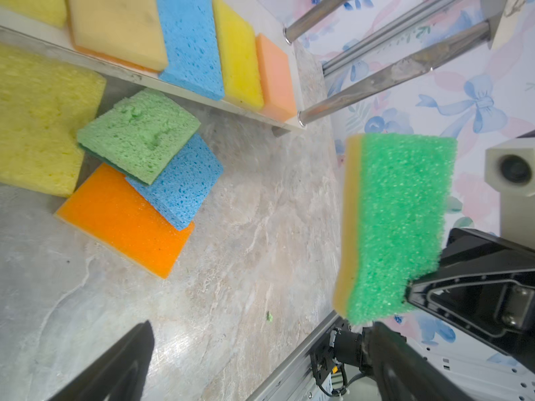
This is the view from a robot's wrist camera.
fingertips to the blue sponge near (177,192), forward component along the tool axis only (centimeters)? 17.8 cm along the approach axis.
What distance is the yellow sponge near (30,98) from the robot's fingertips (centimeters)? That's about 25.4 cm.
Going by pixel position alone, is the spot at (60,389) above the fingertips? No.
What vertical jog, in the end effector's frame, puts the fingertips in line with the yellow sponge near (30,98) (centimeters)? The up/down offset of the yellow sponge near (30,98) from the tool axis, in the gripper's own frame, is 7.9 cm up.
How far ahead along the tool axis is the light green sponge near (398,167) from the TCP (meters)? The light green sponge near (398,167) is 0.070 m ahead.
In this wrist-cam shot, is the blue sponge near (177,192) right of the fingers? No.
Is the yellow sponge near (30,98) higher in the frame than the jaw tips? Yes.
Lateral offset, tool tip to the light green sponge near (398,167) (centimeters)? About 8.6 cm to the right, I think.
